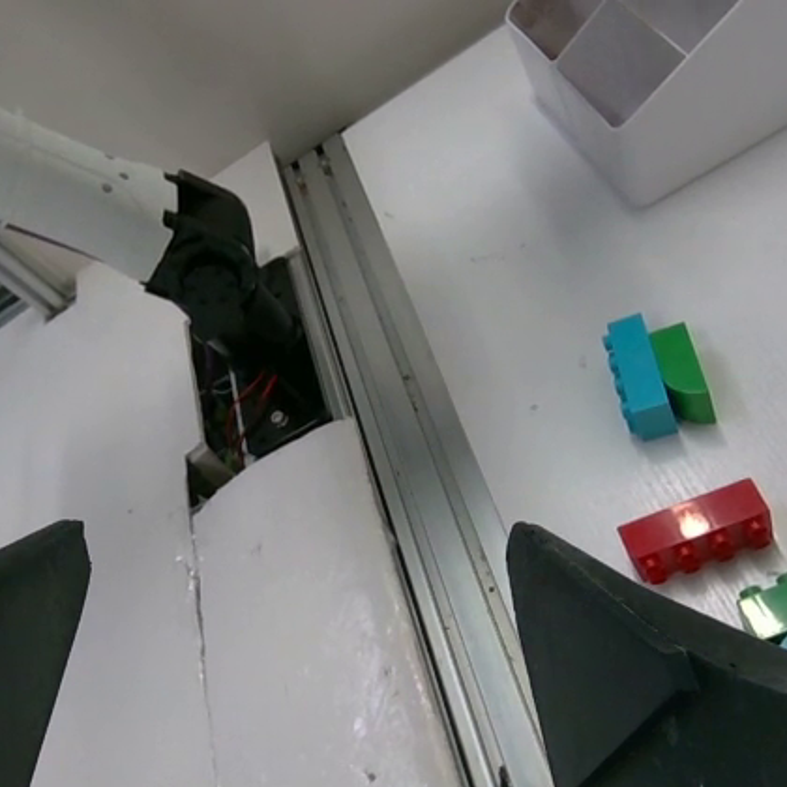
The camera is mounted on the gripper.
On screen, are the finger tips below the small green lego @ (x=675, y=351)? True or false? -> true
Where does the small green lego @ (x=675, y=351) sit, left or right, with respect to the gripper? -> right
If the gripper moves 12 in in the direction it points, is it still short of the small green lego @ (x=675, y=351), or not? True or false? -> false
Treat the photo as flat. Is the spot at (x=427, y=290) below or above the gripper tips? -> above
